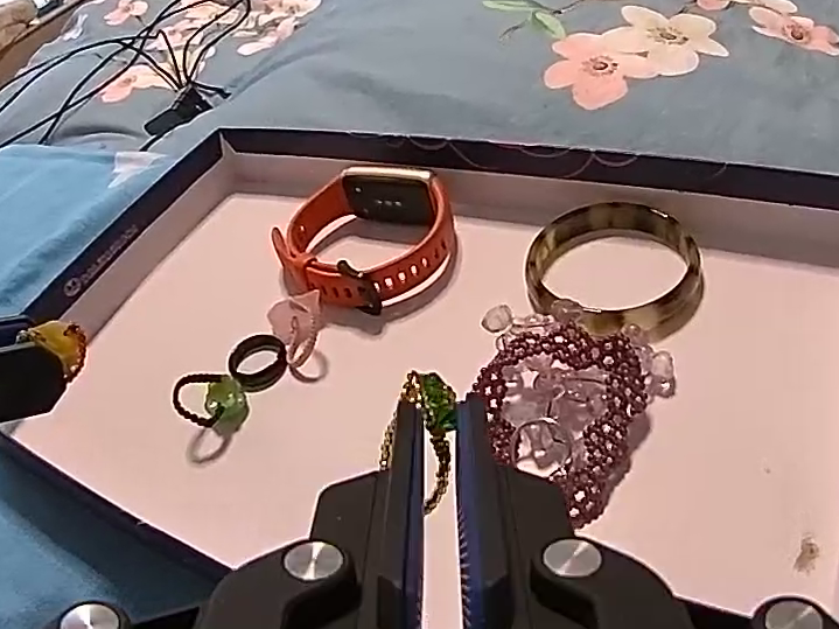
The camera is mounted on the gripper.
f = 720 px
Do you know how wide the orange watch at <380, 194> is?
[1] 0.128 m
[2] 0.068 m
2
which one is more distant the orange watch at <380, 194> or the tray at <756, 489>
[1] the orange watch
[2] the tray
1
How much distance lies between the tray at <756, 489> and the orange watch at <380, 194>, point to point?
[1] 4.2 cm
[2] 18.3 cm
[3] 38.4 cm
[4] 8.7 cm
2
